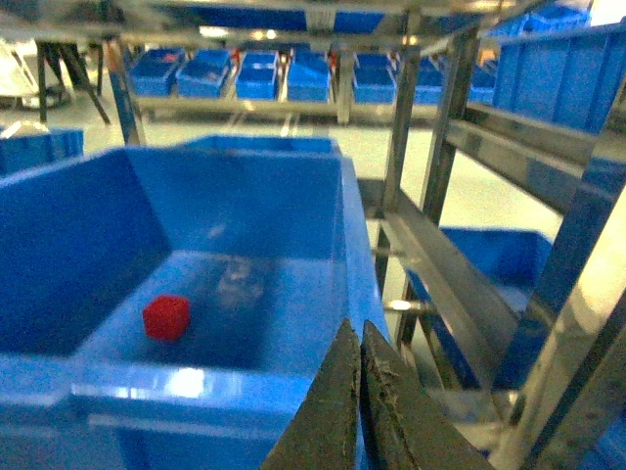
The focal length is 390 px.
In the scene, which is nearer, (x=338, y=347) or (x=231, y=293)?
(x=338, y=347)

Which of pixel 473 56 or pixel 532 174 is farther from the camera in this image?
pixel 473 56

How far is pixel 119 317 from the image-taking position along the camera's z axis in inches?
18.49

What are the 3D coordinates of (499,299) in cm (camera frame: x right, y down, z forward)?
(21.2, 6.7, 47.0)

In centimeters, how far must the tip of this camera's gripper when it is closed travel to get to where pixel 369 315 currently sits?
9.6

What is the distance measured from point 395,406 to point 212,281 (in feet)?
1.716

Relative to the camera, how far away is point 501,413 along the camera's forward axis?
0.383 meters

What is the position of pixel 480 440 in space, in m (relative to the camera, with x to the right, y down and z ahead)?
(0.152, 0.190, 0.377)

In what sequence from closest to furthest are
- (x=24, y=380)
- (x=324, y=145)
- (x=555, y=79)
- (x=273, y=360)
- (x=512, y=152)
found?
(x=24, y=380) < (x=273, y=360) < (x=512, y=152) < (x=555, y=79) < (x=324, y=145)

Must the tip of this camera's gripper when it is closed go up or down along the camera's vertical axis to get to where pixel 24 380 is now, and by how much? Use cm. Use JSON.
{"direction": "down", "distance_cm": 2.8}

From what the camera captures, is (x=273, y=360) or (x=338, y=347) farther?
(x=273, y=360)

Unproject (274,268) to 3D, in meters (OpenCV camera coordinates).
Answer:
(-0.074, 0.039, 0.603)

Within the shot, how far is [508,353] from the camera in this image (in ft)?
1.202

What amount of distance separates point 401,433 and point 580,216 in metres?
0.271

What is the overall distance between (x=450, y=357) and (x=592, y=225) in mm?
289

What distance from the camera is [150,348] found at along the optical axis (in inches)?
16.66

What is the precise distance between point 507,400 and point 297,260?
35.5 centimetres

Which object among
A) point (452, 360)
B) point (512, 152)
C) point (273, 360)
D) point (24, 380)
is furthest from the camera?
point (512, 152)

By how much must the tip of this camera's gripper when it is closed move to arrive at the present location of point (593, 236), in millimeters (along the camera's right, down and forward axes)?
(175, -28, 166)

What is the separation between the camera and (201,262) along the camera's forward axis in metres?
0.615

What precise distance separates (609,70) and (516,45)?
33.6 centimetres

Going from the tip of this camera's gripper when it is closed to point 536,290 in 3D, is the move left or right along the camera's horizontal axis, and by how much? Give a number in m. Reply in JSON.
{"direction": "right", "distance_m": 0.166}

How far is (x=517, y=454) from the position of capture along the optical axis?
37.0 centimetres

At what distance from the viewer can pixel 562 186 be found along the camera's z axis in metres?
0.462

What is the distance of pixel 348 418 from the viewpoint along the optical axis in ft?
0.225

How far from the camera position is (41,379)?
0.144 m

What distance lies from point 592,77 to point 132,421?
0.780 m
